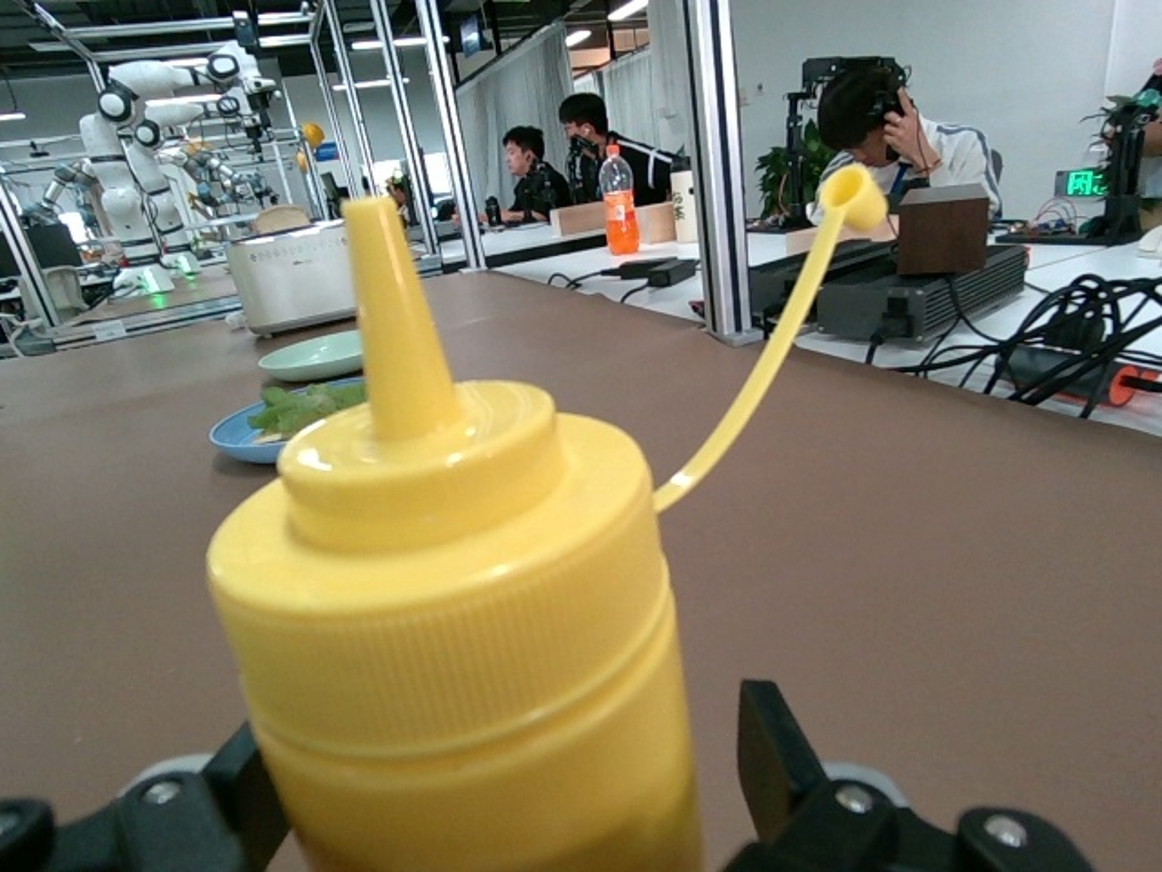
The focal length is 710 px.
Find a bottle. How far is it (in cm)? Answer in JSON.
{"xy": [442, 591], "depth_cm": 7.6}
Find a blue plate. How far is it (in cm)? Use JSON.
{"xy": [231, 435], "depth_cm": 65.9}
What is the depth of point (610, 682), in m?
0.089
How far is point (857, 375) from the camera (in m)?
0.621
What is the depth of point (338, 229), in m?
1.319
